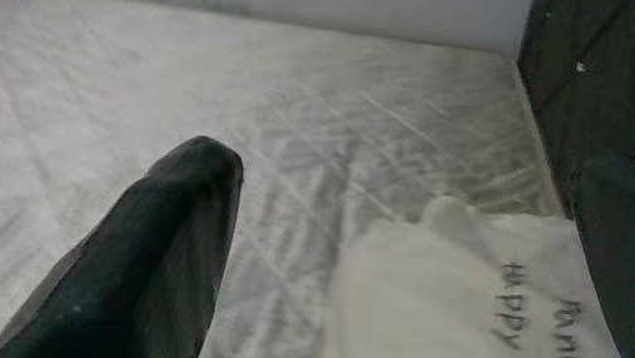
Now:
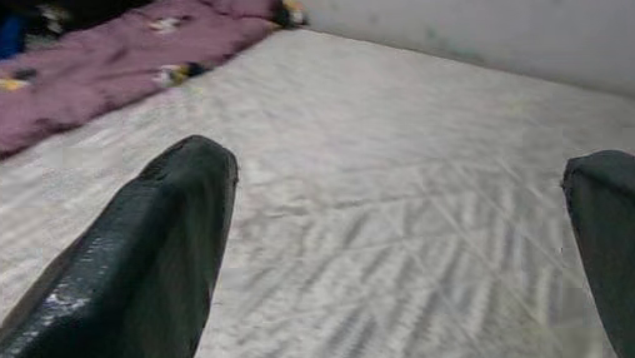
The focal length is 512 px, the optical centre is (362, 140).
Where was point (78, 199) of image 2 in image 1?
out of view
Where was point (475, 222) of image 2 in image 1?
hidden
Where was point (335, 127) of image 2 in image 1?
[34, 103]
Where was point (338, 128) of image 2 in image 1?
[37, 105]
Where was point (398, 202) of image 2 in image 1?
[81, 188]
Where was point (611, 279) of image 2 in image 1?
on the gripper
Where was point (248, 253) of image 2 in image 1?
out of view
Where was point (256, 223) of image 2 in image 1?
out of view
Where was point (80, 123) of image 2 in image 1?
out of view
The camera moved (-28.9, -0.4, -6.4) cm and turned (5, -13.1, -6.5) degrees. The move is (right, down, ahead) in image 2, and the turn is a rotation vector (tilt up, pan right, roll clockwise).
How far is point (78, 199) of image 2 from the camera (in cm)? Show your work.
Same point in image 1: out of view, so can't triangulate
Depth by eye: about 78.8 cm
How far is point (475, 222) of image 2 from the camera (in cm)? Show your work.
Same point in image 1: hidden, so can't triangulate
Depth by eye: about 80.9 cm
